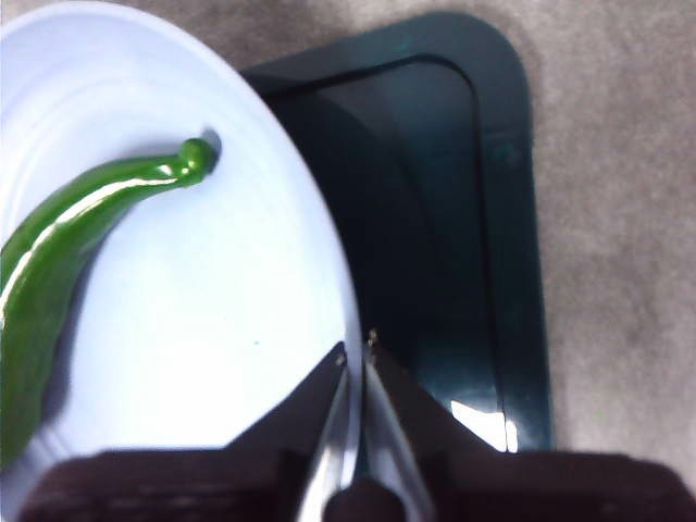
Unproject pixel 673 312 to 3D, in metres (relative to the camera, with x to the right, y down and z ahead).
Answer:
(0.076, 0.013, 0.119)

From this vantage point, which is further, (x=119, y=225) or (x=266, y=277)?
(x=119, y=225)

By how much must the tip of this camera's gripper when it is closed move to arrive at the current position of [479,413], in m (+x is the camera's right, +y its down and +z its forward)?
(0.033, 0.014, 0.015)

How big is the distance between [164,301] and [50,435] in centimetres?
9.0

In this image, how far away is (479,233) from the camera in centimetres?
13.4

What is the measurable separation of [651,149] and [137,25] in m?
0.136

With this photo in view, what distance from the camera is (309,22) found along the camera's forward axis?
15.2cm

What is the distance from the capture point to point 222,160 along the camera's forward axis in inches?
6.09

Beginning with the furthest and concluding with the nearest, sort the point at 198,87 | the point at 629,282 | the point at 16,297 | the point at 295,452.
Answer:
the point at 16,297
the point at 198,87
the point at 629,282
the point at 295,452

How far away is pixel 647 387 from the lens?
12.2 cm

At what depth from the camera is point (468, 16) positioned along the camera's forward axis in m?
0.126

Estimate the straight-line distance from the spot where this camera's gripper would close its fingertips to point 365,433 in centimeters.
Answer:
1.5

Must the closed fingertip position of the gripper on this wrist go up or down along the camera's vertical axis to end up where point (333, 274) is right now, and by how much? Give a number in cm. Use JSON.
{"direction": "up", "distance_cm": 2.6}

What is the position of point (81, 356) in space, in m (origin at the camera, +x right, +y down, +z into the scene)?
(-0.110, 0.039, 0.196)

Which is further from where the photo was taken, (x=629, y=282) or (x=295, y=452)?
(x=629, y=282)

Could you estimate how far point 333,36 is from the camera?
0.148 metres

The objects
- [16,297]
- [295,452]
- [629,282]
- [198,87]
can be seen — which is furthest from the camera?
[16,297]

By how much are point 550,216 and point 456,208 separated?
0.080ft

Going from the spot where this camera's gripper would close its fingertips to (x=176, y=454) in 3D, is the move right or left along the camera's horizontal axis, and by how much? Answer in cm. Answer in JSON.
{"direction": "left", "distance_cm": 2.2}

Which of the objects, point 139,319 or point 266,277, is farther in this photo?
point 139,319

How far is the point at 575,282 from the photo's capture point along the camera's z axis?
0.417ft

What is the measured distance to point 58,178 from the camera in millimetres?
180

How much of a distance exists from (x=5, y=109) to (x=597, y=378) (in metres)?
0.204

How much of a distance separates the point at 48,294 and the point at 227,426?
81 millimetres

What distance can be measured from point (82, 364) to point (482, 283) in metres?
0.161

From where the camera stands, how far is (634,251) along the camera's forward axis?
121 mm

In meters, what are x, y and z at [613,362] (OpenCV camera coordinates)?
(0.065, 0.026, 0.125)
